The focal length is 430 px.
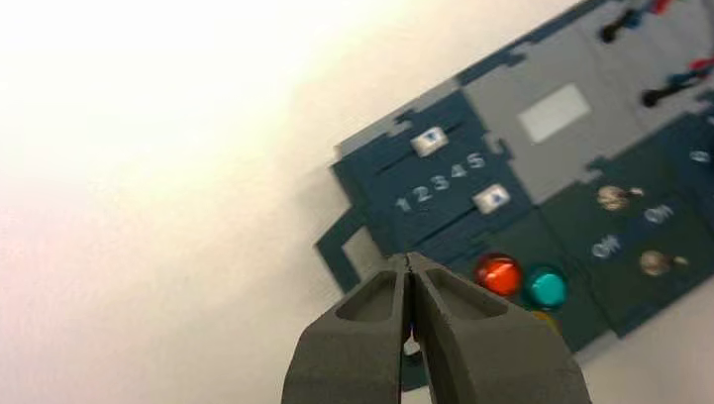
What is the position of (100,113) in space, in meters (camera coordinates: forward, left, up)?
(0.400, 0.233, 0.081)

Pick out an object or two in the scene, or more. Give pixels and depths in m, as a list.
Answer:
- top slider (428, 140): 0.297 m

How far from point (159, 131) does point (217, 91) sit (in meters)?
0.063

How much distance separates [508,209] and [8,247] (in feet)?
1.393

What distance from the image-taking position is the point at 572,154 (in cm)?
29.9

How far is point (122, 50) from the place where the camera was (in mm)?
405

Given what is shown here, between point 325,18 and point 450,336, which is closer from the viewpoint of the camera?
point 450,336

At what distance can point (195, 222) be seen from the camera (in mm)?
388

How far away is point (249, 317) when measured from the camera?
0.380 meters

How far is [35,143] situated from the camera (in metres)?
0.399

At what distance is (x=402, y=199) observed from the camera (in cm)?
29.9

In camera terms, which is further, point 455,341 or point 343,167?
point 343,167

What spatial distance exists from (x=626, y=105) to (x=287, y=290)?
12.11 inches

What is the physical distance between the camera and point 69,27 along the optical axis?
0.409 m

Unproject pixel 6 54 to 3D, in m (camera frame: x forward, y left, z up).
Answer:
(0.408, 0.322, 0.136)

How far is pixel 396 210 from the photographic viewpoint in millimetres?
298

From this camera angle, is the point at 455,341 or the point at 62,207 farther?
the point at 62,207

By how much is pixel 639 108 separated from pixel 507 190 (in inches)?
4.61
